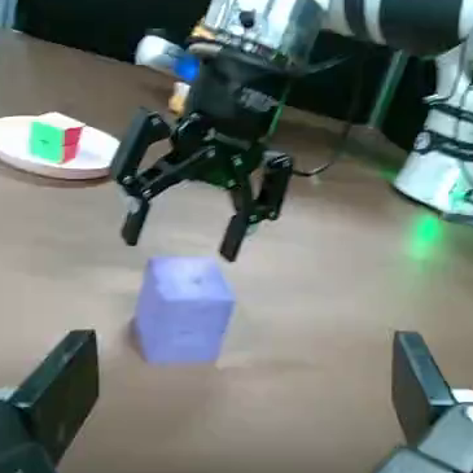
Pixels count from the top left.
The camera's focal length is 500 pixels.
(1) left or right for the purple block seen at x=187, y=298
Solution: left
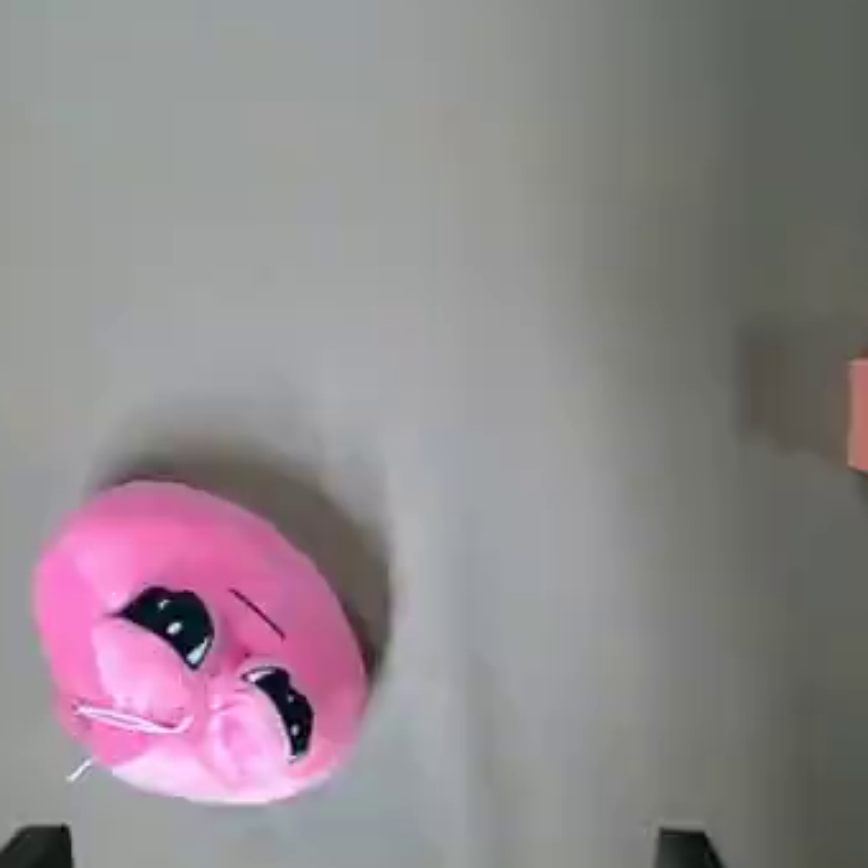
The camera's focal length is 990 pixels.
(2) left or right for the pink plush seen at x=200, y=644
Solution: left
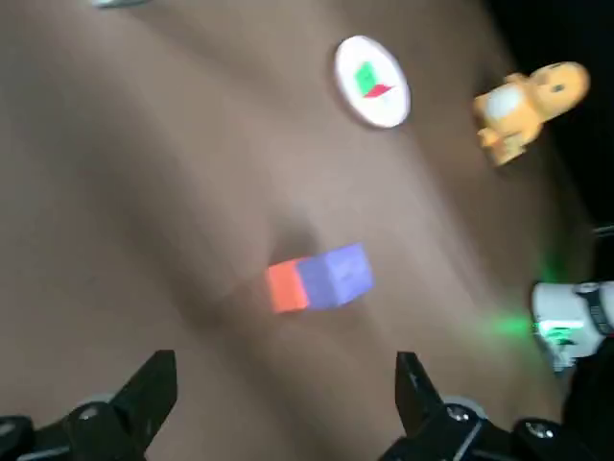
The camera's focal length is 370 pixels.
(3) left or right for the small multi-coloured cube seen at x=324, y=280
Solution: right
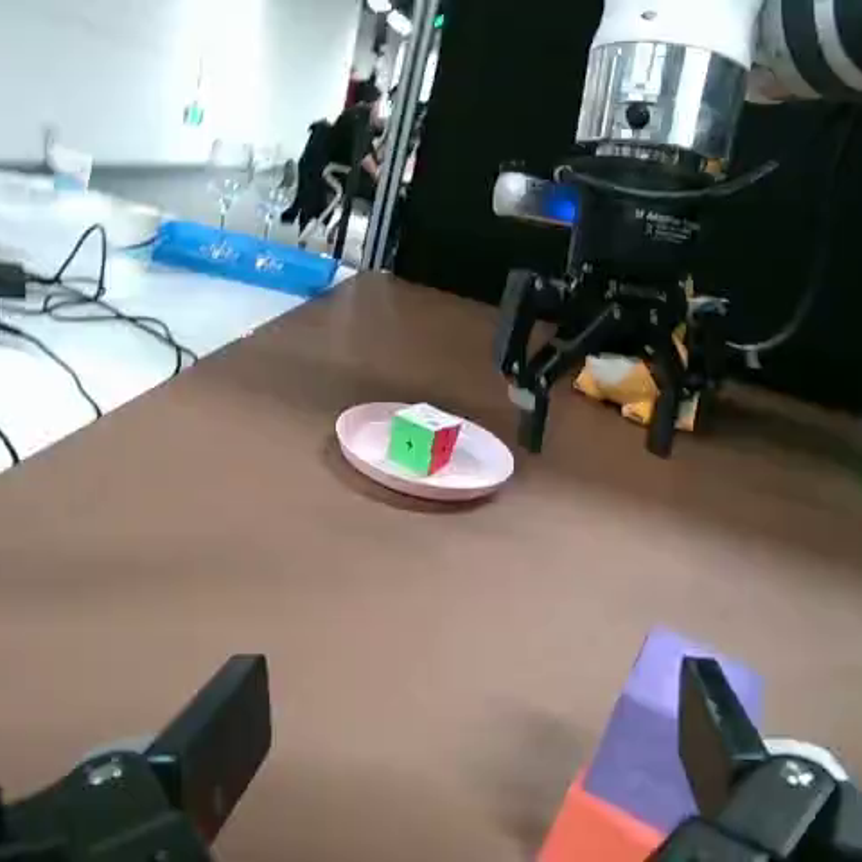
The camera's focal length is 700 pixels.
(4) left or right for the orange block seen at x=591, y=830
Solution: right
